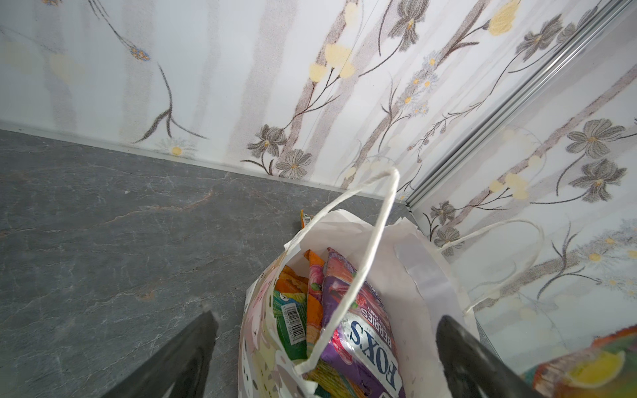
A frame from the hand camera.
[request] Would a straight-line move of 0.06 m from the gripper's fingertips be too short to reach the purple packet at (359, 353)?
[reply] yes
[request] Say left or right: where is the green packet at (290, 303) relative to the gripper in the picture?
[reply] left
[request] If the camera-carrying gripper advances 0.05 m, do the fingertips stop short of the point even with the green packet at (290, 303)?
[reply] yes
